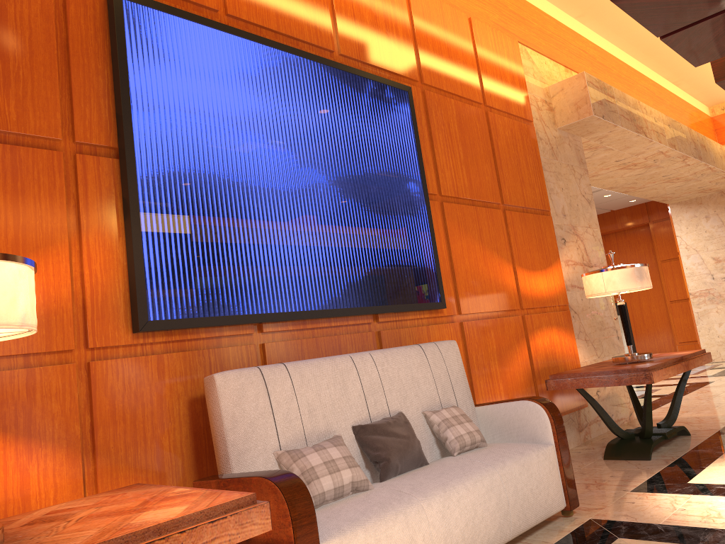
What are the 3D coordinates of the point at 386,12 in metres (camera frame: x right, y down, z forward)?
(0.16, -1.56, 4.17)

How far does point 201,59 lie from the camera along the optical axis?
9.51 feet

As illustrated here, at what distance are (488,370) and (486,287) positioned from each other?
568mm

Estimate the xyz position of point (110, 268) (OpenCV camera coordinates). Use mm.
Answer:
(-976, 82, 2427)

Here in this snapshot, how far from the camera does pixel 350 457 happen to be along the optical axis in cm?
248

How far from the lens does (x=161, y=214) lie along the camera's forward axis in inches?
101

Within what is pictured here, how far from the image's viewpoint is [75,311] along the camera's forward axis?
2319 mm

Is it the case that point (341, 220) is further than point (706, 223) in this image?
No

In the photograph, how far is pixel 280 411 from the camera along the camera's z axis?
2.50 meters

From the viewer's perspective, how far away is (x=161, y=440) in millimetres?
2427

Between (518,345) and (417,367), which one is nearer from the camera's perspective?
(417,367)

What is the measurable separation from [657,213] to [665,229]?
0.34 metres

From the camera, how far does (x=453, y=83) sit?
15.1 ft

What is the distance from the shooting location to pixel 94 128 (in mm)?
2504

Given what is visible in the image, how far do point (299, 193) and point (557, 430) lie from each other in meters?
1.75

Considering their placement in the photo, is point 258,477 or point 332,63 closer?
point 258,477

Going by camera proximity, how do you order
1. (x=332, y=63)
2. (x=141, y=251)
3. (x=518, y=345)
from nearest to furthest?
(x=141, y=251) → (x=332, y=63) → (x=518, y=345)

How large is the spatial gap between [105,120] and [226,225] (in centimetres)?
66

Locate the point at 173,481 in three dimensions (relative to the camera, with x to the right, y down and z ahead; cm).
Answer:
(-73, 91, 243)

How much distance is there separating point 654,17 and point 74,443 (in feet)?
16.9

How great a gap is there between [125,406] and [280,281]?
90 cm

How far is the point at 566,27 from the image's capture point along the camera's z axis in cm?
657

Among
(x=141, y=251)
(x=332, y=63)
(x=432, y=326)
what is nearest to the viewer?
(x=141, y=251)
